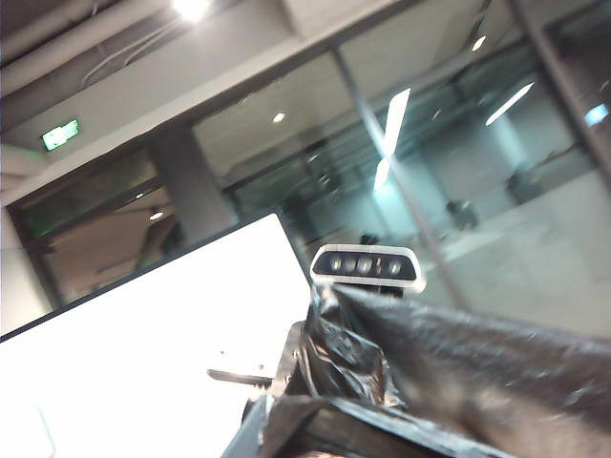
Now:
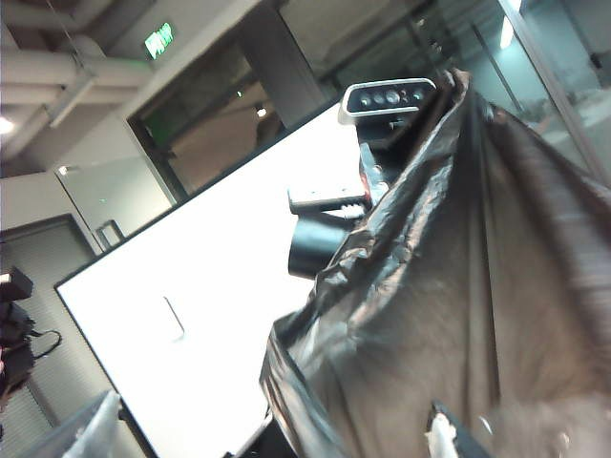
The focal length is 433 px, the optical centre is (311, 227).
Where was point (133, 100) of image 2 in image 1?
[17, 188]
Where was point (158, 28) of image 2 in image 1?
[65, 123]
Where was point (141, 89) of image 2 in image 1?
[29, 178]
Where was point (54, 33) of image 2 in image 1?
out of view
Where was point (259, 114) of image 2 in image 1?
[152, 216]
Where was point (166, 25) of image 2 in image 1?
[74, 122]
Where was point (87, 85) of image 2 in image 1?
out of view
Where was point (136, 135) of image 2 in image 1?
[15, 224]
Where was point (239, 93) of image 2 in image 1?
[139, 195]
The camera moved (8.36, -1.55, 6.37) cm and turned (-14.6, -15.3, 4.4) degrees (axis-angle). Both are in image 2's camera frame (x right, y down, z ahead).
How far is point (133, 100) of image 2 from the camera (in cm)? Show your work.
Match in image 1: (17, 188)
Lens distortion: small
Corrected for the turn = (17, 188) rotated by (14.6, 15.3, -4.4) degrees = (148, 101)
Disparity in x = 148 - 133 = 15 px
Pixels from centre = 148 - 311 = -163 px
Depth = (focal length · move right - pixels from centre · move ahead) / disparity = (433 · 8.36 - (-163) · 6.37) / 15 = (3619.88 - (-1038.31)) / 15 = 4658.19 / 15 = 310.5 cm
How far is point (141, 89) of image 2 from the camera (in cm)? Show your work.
Match in image 1: (29, 178)
Lens distortion: small
Corrected for the turn = (29, 178) rotated by (14.6, 15.3, -4.4) degrees = (156, 90)
Disparity in x = 156 - 141 = 15 px
Pixels from centre = 156 - 311 = -155 px
Depth = (focal length · move right - pixels from centre · move ahead) / disparity = (433 · 8.36 - (-155) · 6.37) / 15 = (3619.88 - (-987.35)) / 15 = 4607.23 / 15 = 307.1 cm
